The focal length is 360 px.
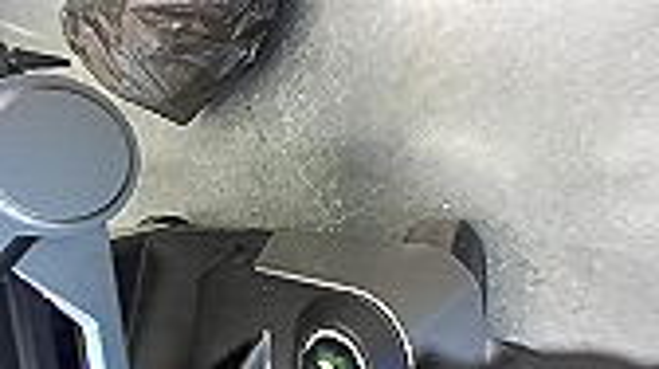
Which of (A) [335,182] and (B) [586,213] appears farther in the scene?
(A) [335,182]

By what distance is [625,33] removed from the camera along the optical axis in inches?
14.66

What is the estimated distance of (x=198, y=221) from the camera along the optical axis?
2.524 feet

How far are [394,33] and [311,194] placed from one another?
0.922 feet

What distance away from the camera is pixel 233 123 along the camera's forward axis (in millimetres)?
699

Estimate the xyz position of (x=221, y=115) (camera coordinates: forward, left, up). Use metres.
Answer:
(0.718, 0.216, 0.139)

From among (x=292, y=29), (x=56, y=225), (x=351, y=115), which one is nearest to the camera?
(x=56, y=225)

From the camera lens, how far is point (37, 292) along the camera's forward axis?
280 mm

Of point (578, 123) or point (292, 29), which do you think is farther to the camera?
point (292, 29)

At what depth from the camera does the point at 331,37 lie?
1.865ft

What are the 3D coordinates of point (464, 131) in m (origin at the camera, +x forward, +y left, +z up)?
(0.465, -0.179, 0.070)

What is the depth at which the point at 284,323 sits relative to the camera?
0.947ft

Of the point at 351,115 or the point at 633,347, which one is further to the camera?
the point at 351,115

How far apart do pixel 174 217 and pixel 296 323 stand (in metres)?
0.547

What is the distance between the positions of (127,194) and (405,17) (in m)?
0.424

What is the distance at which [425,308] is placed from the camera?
25.8 cm

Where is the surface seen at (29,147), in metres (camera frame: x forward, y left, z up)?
(0.258, 0.218, 0.027)

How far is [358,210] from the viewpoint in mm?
554

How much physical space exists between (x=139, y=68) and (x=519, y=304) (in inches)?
25.16

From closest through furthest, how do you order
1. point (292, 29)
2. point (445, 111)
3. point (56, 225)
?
point (56, 225), point (445, 111), point (292, 29)

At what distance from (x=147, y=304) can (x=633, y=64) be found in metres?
0.638

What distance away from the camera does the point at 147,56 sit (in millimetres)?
543

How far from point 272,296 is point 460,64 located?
374mm
